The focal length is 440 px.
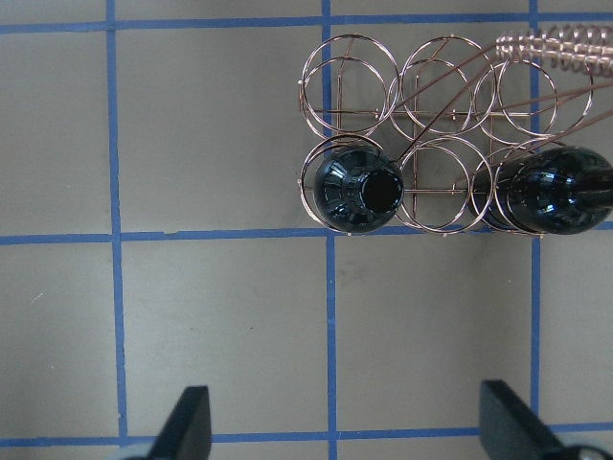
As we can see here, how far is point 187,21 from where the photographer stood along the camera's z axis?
0.495 metres

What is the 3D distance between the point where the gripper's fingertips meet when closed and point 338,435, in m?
0.402

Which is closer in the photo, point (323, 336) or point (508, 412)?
point (508, 412)

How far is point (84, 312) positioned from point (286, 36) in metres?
0.390

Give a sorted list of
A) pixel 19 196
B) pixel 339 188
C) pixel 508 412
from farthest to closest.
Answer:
pixel 19 196 → pixel 339 188 → pixel 508 412

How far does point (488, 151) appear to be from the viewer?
0.503 meters

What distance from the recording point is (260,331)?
1.676 ft

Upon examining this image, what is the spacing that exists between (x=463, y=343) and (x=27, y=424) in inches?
20.34

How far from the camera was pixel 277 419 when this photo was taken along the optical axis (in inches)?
20.29

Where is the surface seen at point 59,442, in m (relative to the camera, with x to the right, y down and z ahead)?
(-0.295, 0.251, 0.514)

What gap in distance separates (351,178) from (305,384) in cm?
29.8

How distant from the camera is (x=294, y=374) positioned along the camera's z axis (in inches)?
20.21

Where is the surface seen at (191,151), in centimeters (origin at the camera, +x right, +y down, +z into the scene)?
(-13.7, -8.5, 50.1)

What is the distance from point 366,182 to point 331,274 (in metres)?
0.272

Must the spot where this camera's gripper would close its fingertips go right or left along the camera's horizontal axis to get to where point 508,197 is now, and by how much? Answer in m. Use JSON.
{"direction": "right", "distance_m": 0.158}

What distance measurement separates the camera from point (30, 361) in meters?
0.509

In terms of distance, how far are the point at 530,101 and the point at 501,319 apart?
253 mm

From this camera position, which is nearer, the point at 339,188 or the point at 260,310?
the point at 339,188

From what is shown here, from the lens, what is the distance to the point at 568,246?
51.0 centimetres

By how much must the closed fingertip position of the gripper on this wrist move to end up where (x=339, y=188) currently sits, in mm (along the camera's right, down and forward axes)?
(9, -89, 166)

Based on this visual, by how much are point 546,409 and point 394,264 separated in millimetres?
250

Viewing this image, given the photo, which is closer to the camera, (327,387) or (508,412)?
(508,412)

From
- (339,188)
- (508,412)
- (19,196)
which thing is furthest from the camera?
(19,196)

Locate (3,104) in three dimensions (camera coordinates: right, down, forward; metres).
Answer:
(-0.349, -0.138, 0.497)

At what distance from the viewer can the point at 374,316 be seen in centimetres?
51.1

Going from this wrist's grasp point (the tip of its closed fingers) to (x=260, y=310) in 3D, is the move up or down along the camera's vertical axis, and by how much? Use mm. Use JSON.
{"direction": "down", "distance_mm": 35}

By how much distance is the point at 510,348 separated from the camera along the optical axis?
514mm
